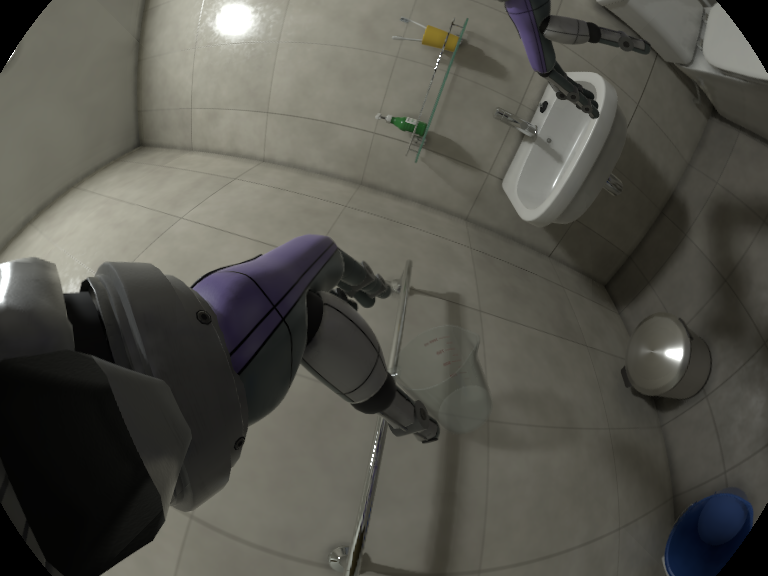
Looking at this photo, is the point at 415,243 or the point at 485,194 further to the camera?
the point at 485,194

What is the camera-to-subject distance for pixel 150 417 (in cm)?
1.5

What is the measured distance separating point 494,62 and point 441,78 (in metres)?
0.196

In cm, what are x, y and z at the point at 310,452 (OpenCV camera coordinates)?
(-11.2, 25.1, 34.0)

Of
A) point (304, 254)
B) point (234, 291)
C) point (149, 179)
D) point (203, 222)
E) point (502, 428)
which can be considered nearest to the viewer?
point (234, 291)

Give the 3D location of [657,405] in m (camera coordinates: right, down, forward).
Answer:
(1.078, 0.463, 0.563)

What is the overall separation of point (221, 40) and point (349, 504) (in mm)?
1483

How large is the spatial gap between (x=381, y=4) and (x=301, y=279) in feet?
3.335

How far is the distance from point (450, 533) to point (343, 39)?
1303 mm

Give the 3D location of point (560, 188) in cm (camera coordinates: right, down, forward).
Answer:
(42.1, -23.7, 50.3)

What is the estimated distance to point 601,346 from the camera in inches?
28.21

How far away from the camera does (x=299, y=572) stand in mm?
198

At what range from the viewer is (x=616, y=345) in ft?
2.466

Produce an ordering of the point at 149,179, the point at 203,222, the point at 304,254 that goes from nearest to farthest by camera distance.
the point at 304,254
the point at 203,222
the point at 149,179

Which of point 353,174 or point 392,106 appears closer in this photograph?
point 392,106

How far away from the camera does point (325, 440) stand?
360mm

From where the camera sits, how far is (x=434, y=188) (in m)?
0.964

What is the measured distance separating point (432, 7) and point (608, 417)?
1.367 m

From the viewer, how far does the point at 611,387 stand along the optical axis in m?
0.588

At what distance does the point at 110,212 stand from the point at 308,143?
806 mm

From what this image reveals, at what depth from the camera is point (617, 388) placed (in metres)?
0.591

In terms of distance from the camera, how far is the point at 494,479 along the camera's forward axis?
0.362 metres

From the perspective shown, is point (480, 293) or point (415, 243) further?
point (415, 243)
